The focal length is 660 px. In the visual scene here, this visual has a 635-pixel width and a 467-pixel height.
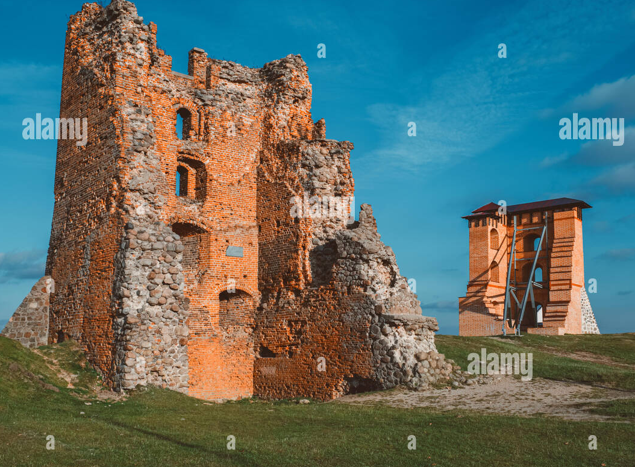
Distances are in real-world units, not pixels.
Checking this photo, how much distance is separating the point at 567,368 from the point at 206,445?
1164 centimetres

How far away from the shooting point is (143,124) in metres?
17.5

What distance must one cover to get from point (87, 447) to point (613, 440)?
7.47m

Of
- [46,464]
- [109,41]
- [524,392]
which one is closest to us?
[46,464]

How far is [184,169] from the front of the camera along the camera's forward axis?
770 inches

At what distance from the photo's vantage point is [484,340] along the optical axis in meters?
26.1

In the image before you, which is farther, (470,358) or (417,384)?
(470,358)

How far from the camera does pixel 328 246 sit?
18622 mm

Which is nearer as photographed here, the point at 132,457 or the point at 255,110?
the point at 132,457

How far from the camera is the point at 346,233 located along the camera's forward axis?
17.9 meters

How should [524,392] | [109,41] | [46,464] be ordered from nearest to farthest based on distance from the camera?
[46,464], [524,392], [109,41]

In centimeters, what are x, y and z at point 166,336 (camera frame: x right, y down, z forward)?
(-360, 246, 1587)

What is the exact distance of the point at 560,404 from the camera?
13077 millimetres

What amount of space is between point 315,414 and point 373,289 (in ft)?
14.6

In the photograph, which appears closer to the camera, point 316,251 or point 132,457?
point 132,457

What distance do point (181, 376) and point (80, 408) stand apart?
10.3ft

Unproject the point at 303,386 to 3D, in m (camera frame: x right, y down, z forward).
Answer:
(-0.36, 4.07, 17.67)

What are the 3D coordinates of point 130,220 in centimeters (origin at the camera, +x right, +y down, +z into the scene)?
(-461, -33, 1643)

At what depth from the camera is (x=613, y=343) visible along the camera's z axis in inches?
1100

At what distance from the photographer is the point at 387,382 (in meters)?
15.6

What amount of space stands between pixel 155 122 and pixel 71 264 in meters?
4.45

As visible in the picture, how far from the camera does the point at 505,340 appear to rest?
2769cm

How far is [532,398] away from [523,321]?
3154cm
